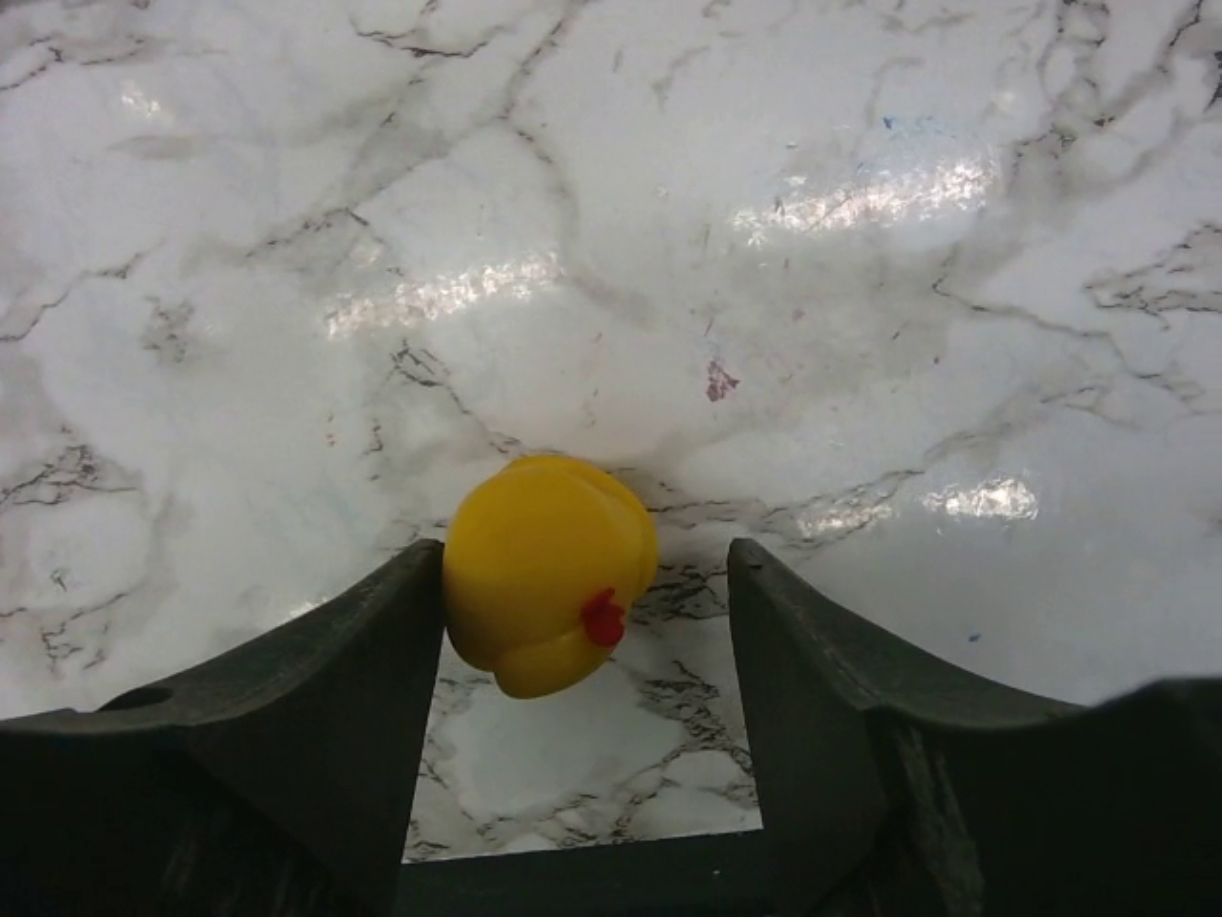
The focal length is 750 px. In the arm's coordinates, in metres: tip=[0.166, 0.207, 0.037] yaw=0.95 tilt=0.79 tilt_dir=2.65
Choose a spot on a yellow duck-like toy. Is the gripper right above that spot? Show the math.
Yellow duck-like toy: at (548, 562)
Spot straight below the gripper: (585, 561)
Offset right in the picture ≈ -0.003 m
Offset up in the picture ≈ 0.004 m
Picture right, in the arm's axes = (cos(yaw), sin(yaw)) = (cos(0.95), sin(0.95)) = (0.582, 0.813)
Picture up, in the arm's axes = (-sin(yaw), cos(yaw)) = (-0.813, 0.582)
Move = offset right * picture right + offset up * picture up = -0.003 * (0.582, 0.813) + 0.004 * (-0.813, 0.582) = (-0.005, 0.000) m
Goal = tip + move = (0.166, 0.207) + (-0.005, 0.000) = (0.161, 0.207) m
Distance to move = sqrt((-0.005)^2 + 0.000^2) = 0.005 m
Lined up (within 0.02 m)? 0.005 < 0.02, so yes
